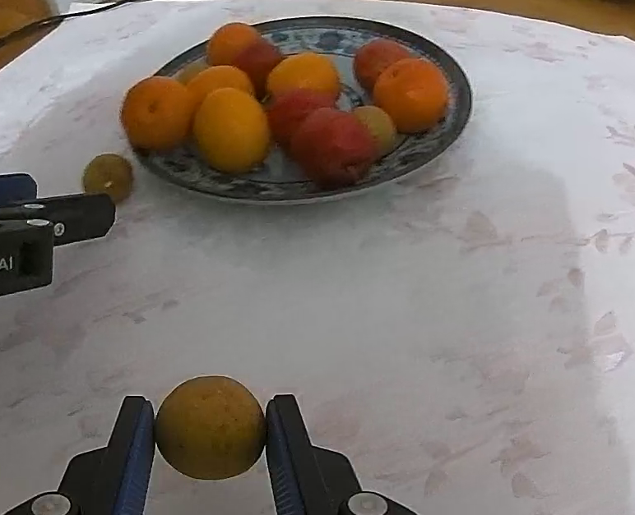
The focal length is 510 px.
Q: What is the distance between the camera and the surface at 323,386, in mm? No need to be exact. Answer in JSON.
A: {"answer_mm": 161}
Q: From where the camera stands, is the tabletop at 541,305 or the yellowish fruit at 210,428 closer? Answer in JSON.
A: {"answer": "yellowish fruit"}
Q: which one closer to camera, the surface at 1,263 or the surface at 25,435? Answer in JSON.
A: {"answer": "surface at 1,263"}
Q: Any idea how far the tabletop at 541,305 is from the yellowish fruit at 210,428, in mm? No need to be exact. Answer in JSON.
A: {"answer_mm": 130}
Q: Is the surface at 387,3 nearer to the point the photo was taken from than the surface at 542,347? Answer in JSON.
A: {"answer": false}
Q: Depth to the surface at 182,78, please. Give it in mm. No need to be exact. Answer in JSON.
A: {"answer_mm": 259}
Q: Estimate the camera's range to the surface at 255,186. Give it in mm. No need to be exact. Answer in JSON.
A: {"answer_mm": 216}
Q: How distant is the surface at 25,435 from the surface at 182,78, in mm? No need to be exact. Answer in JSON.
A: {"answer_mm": 199}
